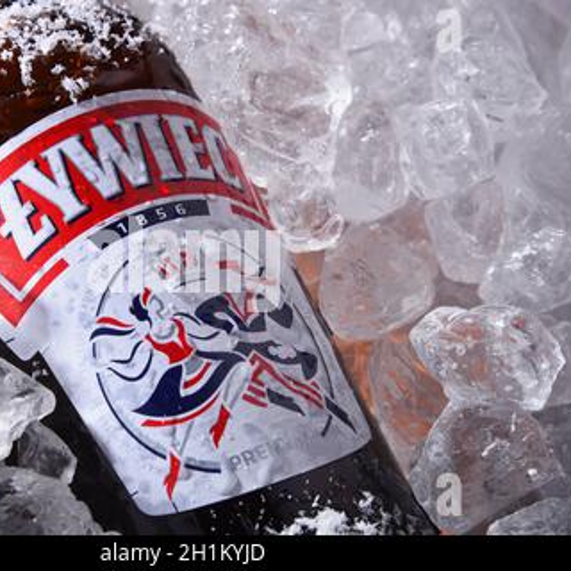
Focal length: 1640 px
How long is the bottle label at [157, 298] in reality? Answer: Roughly 0.098 m.
